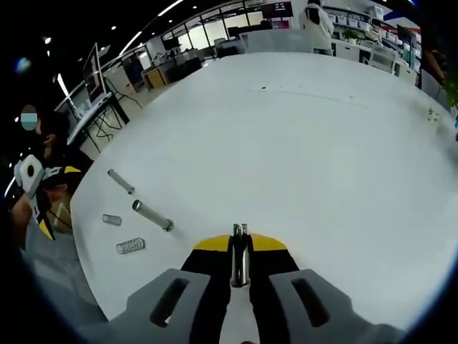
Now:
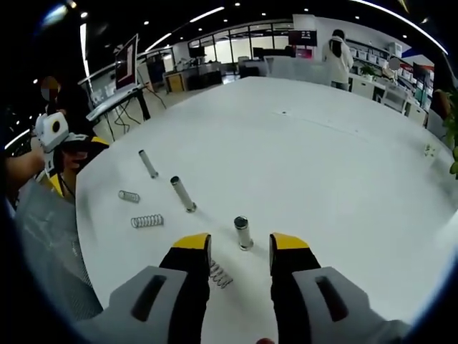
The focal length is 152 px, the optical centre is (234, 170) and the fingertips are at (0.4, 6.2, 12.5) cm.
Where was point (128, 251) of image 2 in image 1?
[121, 278]
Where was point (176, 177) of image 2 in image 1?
[137, 201]
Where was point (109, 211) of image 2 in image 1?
[98, 237]
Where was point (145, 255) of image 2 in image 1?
[134, 279]
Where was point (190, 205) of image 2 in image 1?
[166, 223]
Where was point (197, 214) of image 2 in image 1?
[175, 232]
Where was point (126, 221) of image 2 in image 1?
[112, 247]
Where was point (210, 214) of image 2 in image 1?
[186, 230]
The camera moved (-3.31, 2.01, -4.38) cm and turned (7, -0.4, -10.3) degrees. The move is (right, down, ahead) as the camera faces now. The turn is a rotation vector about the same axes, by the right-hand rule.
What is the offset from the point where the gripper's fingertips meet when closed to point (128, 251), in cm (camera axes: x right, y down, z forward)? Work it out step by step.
Same point in image 1: (121, 278)
Lens distortion: too large to triangulate
Depth by eye ≈ 15.2 cm
Right of the camera ≈ -15.0 cm
Down from the camera ≈ 11.4 cm
Offset = (right, down, depth) - fingertips = (-15.0, 11.4, 15.2) - (0.4, 6.2, 12.5) = (-15.4, 5.2, 2.7) cm
If I closed now, would that point be between the fingertips? no
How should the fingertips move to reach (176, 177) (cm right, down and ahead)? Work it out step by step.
Same point in image 1: (137, 201)
Lens distortion: too large to triangulate
Depth by eye ≈ 16.6 cm
Right of the camera ≈ -6.7 cm
Down from the camera ≈ 0.8 cm
Offset = (right, down, depth) - fingertips = (-6.7, 0.8, 16.6) - (0.4, 6.2, 12.5) = (-7.1, -5.4, 4.1) cm
If I closed now, would that point be between the fingertips? no
